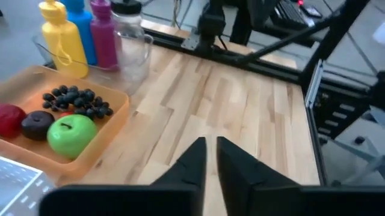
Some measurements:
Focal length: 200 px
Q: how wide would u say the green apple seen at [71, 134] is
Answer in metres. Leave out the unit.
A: 0.072
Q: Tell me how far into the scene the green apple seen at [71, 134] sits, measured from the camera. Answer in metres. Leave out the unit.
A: 0.334
